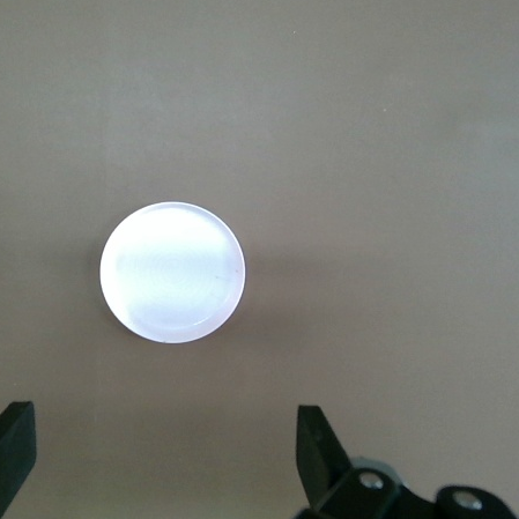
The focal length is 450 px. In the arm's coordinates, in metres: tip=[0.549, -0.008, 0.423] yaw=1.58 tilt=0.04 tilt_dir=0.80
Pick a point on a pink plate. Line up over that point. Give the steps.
Pink plate: pixel (172, 269)
Where the gripper would land: (179, 251)
Offset right in the picture ~ -0.009 m
Offset up in the picture ~ -0.024 m
Picture right, in the arm's axes = (cos(yaw), sin(yaw)) = (cos(1.58), sin(1.58)) = (-0.009, 1.000)
Picture up, in the arm's axes = (-sin(yaw), cos(yaw)) = (-1.000, -0.009)
Move = offset right * picture right + offset up * picture up = -0.009 * (-0.009, 1.000) + (-0.024) * (-1.000, -0.009) = (0.024, -0.009) m
Goal = tip + move = (0.549, -0.008) + (0.024, -0.009) = (0.573, -0.017) m
Length of the move = sqrt(0.024**2 + (-0.009)**2) = 0.026 m
Lined up to begin with (within 0.02 m)? 0.026 >= 0.02, so no
